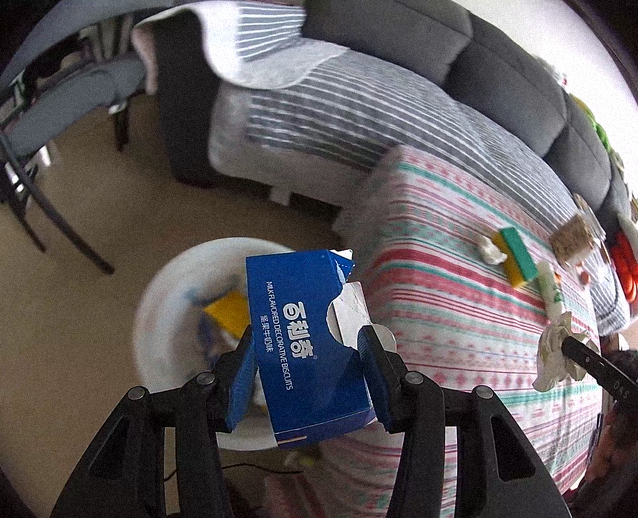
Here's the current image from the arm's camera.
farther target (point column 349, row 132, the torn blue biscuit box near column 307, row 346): point column 349, row 132
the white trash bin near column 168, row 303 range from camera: 209 millimetres
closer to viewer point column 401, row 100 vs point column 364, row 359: point column 364, row 359
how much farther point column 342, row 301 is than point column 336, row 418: 33 millimetres
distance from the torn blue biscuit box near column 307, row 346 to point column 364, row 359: 27 millimetres
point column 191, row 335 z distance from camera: 250 millimetres
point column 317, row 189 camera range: 525 millimetres
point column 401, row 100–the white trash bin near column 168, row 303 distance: 496 millimetres
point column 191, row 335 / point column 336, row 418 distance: 217 millimetres
